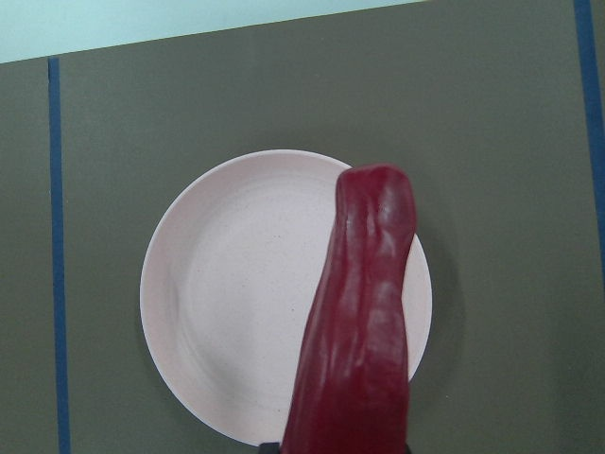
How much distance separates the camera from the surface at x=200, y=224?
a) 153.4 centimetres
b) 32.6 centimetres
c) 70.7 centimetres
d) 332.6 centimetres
b
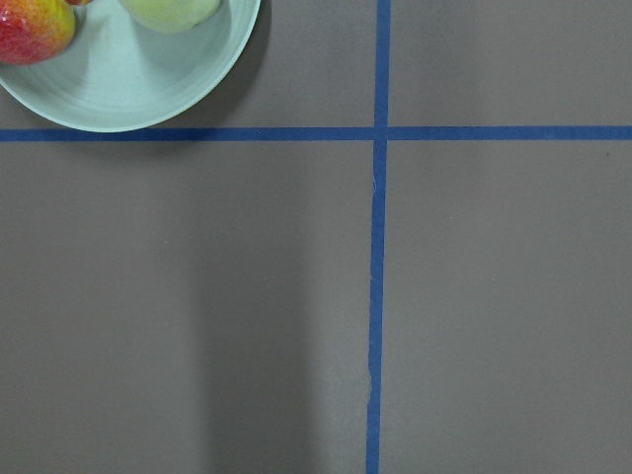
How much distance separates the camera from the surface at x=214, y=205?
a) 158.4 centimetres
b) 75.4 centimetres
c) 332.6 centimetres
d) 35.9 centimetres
d
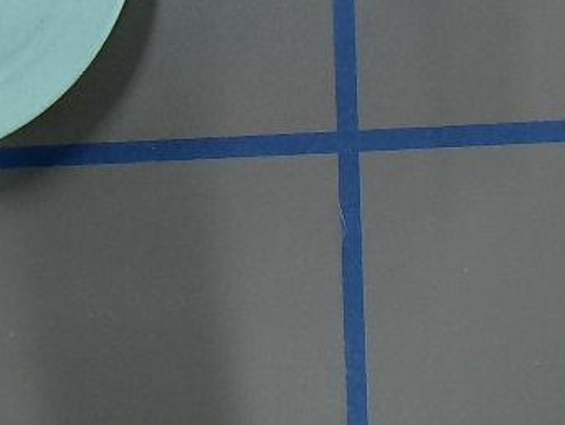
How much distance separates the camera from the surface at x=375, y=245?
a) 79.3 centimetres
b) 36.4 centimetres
b
